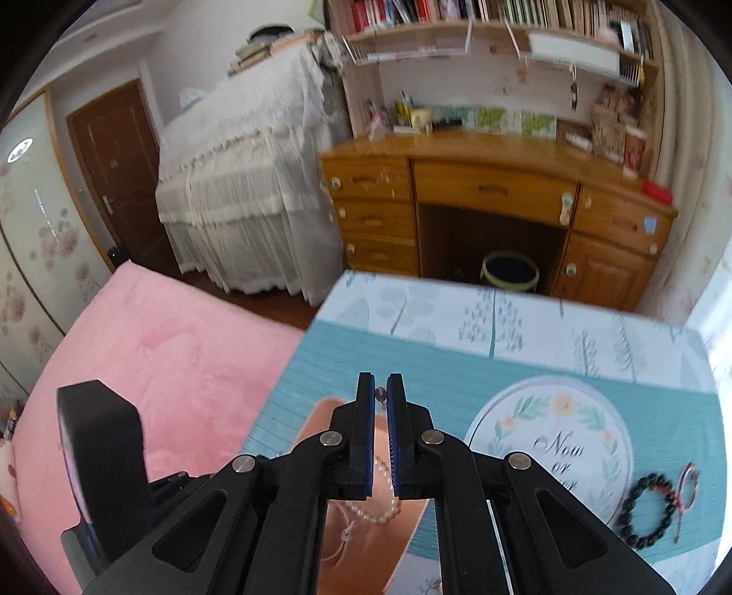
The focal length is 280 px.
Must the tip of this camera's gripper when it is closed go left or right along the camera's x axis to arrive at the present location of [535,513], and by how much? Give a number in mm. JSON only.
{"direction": "right", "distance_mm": 35}

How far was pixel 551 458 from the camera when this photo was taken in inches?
8.72

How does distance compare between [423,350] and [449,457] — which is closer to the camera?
[449,457]

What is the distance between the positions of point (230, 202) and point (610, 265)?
153.5 centimetres

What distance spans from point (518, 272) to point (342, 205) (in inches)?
27.67

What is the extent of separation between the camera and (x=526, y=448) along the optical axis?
0.775ft

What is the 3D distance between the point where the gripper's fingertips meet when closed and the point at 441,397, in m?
0.189

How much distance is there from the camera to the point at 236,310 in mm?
666

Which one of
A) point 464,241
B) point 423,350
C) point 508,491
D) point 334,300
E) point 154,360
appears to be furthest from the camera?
point 464,241

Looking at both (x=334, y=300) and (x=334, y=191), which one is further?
(x=334, y=191)

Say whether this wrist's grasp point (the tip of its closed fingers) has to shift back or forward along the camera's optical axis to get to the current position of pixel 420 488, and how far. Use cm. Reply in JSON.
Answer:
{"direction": "back", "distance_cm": 6.4}

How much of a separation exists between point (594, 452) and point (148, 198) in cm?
340.2

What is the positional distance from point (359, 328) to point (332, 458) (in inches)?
12.30

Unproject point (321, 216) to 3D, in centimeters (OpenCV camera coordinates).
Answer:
(-22.9, -40.1, 108.8)

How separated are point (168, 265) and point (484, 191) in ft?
9.603

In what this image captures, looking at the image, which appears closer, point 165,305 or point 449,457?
point 449,457

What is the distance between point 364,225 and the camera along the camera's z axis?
1031 mm

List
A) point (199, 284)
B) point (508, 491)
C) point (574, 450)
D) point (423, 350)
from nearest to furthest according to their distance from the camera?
point (508, 491) → point (574, 450) → point (423, 350) → point (199, 284)

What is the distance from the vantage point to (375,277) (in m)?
0.452

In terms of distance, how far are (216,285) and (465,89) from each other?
1.854 meters

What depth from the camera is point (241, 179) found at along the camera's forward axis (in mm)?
977

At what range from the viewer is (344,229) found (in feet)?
3.553

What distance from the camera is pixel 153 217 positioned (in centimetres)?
209.7

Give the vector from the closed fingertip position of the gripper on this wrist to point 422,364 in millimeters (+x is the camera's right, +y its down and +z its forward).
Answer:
(52, 23, 200)

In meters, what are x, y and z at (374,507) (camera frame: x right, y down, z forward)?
(-0.003, 0.181, 0.220)

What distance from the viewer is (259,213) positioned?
105.8 cm

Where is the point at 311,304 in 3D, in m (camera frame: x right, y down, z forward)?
(-0.317, -0.048, 1.326)
